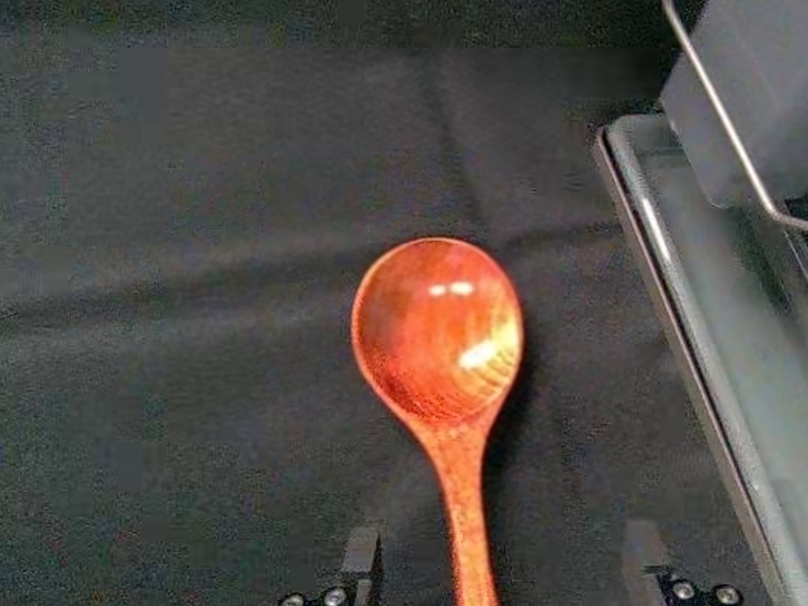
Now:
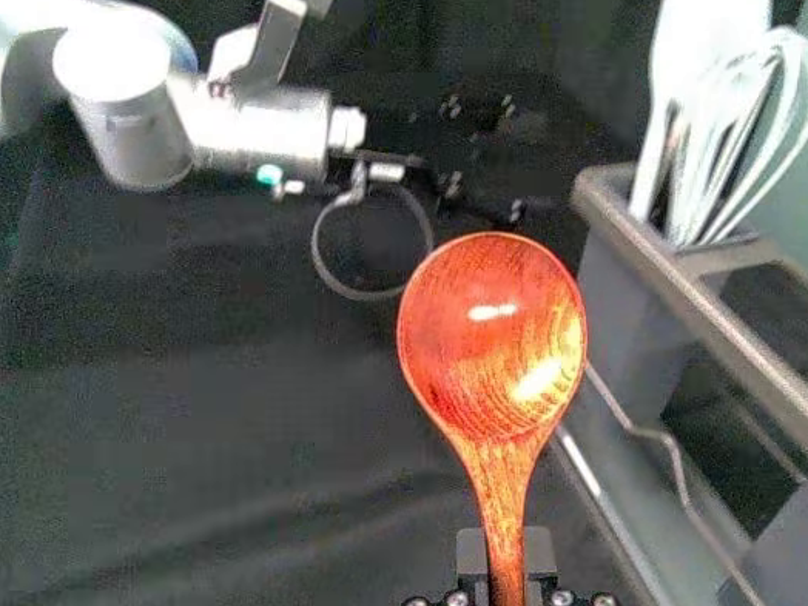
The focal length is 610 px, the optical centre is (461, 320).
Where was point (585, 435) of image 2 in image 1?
[676, 216]
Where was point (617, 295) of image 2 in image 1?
out of view
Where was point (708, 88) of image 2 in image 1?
out of view
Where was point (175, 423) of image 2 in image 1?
[124, 131]
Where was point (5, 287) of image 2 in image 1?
out of view
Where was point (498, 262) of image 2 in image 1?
moved
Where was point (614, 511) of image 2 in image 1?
[701, 323]
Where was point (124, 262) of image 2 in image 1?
out of view
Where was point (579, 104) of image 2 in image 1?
out of view
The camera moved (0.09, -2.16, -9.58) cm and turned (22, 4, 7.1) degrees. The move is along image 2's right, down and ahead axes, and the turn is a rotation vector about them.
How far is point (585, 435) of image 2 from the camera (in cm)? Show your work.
In image 1: (676, 216)
Lens distortion: small
Without the rotation = (676, 216) rotated by (-22, -4, -7.1) degrees = (629, 429)
Shift in x = 629 - 585 = 44 px
Pixels from centre = 629 - 461 = 168 px
Depth = (focal length * move right - pixels from centre * move ahead) / shift = (610 * 0.09 - 168 * (-9.58)) / 44 = (54.9 - (-1609.44)) / 44 = 1664.34 / 44 = 37.8 cm
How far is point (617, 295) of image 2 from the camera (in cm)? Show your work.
In image 1: out of view, so can't triangulate
Estimated depth: about 29.1 cm
